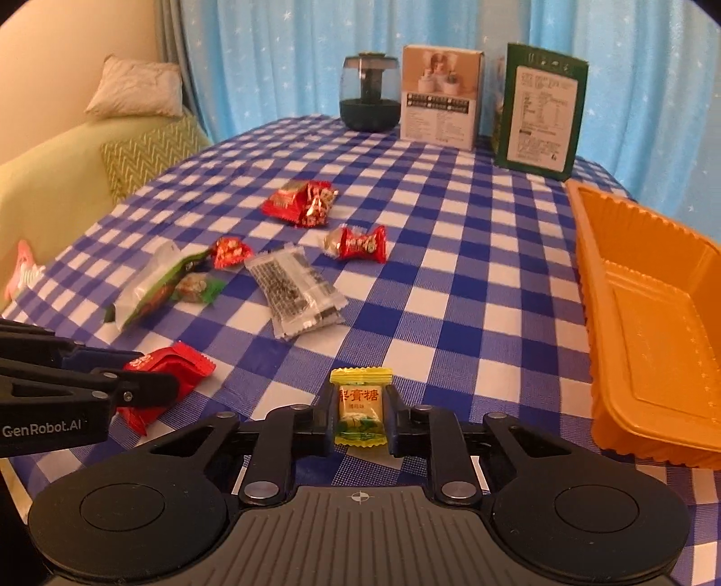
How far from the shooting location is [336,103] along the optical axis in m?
0.90

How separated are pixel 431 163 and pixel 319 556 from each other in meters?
0.48

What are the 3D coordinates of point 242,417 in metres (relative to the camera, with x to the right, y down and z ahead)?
(-0.063, 0.057, 0.169)

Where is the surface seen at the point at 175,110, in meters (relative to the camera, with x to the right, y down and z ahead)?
(-0.753, -0.829, 1.056)

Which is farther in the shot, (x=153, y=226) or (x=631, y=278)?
(x=153, y=226)

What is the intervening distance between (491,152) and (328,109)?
25.56 inches

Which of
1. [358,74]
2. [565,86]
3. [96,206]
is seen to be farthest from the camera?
[96,206]

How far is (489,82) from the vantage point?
47.1 centimetres

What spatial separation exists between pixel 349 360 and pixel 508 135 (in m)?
0.42

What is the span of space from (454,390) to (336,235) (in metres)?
0.16

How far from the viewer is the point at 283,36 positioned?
79.3cm

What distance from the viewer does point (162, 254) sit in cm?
25.3

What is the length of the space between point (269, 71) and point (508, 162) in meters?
0.99

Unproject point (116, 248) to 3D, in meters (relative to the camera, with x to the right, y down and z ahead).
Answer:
(-0.278, -0.073, 0.309)

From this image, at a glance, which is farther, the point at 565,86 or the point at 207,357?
the point at 565,86

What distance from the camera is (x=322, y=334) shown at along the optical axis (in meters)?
0.21

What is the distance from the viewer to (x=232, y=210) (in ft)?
1.15

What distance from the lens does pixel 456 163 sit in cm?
44.4

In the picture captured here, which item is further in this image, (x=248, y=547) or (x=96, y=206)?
(x=96, y=206)

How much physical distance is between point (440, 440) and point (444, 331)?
0.14 metres

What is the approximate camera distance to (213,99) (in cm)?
114.0

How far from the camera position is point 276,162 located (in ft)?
1.49

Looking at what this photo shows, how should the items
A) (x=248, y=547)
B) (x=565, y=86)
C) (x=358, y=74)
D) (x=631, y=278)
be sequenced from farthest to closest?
(x=358, y=74)
(x=565, y=86)
(x=631, y=278)
(x=248, y=547)
